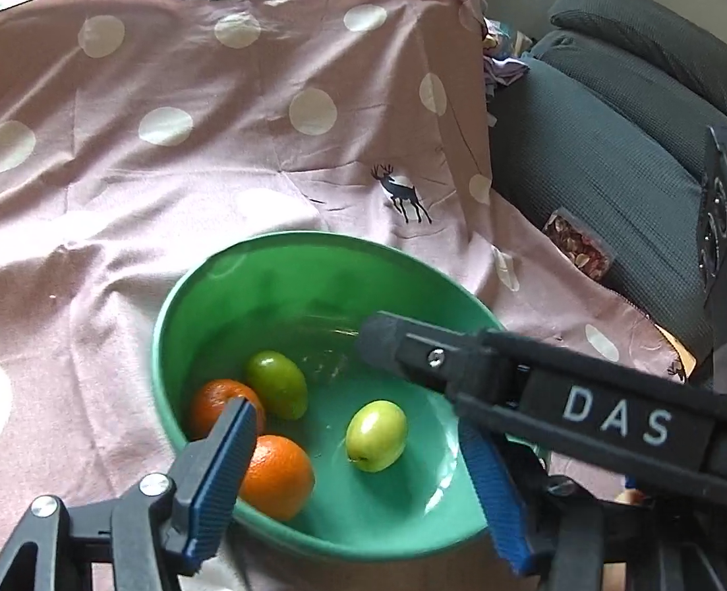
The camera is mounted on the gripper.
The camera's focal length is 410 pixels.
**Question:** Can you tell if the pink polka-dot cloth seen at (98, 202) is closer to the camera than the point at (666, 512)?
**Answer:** No

